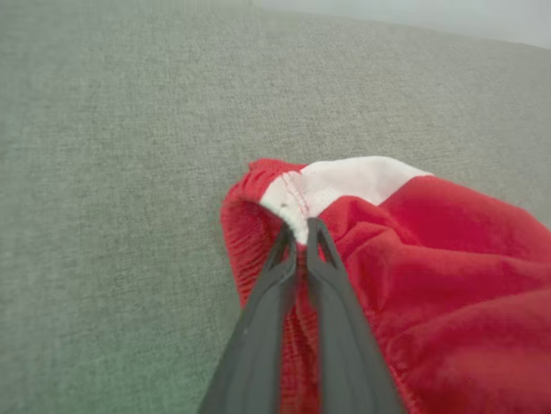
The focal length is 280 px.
Q1. How far back from the lens is point [213, 290] in centimeters?
A1. It's about 10.8 cm away.

Q2. Point [117, 255] — depth in centimeters?
A2. 10.6 cm.

Q3. What's nearer the camera in this picture, point [130, 164] or point [91, 368]?
A3. Point [91, 368] is nearer the lens.

Q4. Hey, which is nearer the camera, point [404, 208] or point [112, 227]?
A4. Point [112, 227] is nearer the lens.

Q5. What's the distance from my viewpoint to point [446, 227] in centimeters?
A5. The camera is 12.7 cm from point [446, 227].

Q6. Can you estimate how far point [91, 368] is from point [112, 227] in centimeters?
A6. Roughly 4.8 cm.

